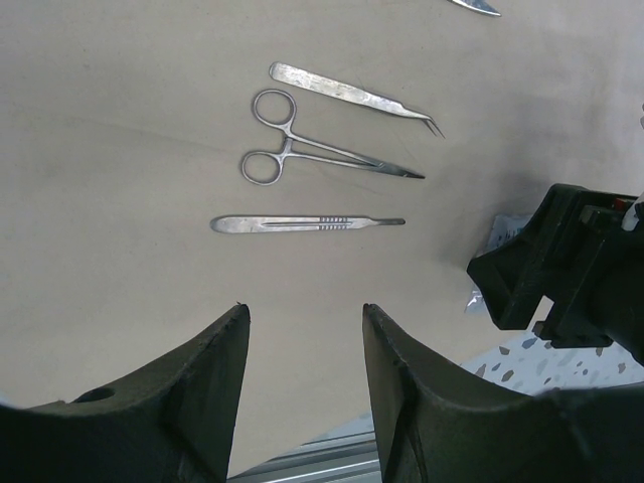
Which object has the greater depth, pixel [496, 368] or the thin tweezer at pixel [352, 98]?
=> pixel [496, 368]
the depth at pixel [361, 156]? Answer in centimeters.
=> 25.8
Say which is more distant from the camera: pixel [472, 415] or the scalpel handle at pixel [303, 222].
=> scalpel handle at pixel [303, 222]
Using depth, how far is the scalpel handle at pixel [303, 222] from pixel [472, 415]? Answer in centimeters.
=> 22.5
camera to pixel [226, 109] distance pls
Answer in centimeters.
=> 22.3
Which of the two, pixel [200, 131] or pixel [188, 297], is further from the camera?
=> pixel [188, 297]
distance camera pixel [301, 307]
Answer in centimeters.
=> 29.1
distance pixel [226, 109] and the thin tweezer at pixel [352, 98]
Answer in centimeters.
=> 7.6
